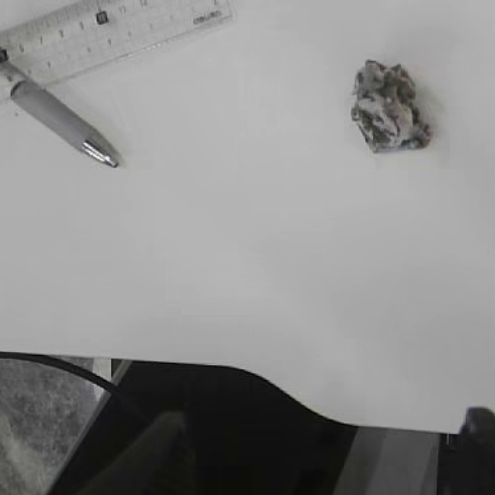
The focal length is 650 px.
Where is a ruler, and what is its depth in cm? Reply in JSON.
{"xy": [58, 48], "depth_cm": 29.1}
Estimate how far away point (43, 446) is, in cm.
125.4
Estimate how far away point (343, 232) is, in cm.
28.5
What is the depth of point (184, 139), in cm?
29.2
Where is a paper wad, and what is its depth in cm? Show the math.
Pixel: (391, 106)
Edge pixels: (353, 119), (416, 96)
Apparent size = sqrt((416 - 353)^2 + (119 - 96)^2) = 67 px
Physical size ≈ 2.7 cm
Depth = focal length * physical size / apparent size = 650 * 2.7 / 67 = 26.2 cm
